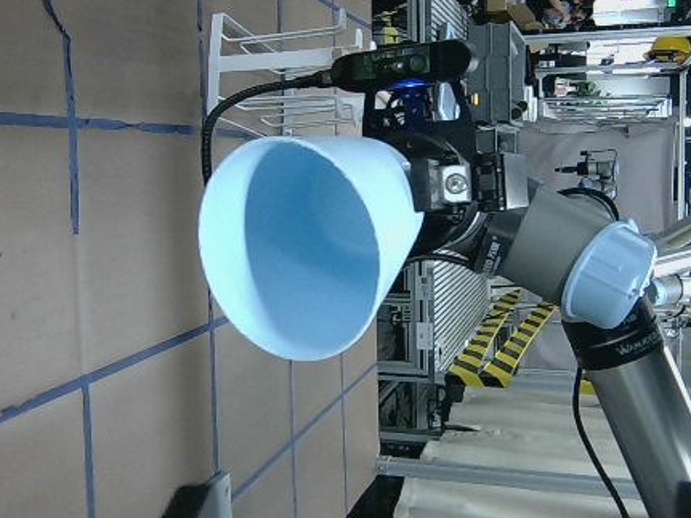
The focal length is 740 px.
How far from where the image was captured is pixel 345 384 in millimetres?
1426

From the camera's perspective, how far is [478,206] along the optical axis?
0.350 m

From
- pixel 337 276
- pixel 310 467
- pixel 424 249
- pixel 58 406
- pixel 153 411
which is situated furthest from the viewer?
pixel 310 467

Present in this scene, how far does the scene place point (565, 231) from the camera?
0.501 metres

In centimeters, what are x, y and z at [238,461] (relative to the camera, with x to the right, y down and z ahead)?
(-14.2, 26.9, 101.6)

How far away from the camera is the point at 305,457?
1.239 m

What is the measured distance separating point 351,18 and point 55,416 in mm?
977

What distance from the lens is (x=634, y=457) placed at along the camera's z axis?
640 millimetres

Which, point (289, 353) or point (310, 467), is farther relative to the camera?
point (310, 467)

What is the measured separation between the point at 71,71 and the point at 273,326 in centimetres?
49.7

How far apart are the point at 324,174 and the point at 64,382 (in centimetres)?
47.4

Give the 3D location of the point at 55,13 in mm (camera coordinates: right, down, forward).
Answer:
(-255, -216, 660)

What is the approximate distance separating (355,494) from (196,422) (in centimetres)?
67.1

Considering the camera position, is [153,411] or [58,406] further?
[153,411]

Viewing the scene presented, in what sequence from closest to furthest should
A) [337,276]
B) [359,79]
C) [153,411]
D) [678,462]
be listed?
1. [337,276]
2. [359,79]
3. [678,462]
4. [153,411]

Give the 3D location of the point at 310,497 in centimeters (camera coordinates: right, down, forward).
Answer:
(-5.8, 39.8, 126.7)

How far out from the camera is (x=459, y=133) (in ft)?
1.434

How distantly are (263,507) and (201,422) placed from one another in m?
0.244

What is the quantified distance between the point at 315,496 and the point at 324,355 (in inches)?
42.88

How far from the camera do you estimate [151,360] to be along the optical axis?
0.820 metres

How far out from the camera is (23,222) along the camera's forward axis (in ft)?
2.088

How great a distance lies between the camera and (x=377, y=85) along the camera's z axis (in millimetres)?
436

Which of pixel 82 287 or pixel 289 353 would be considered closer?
pixel 289 353
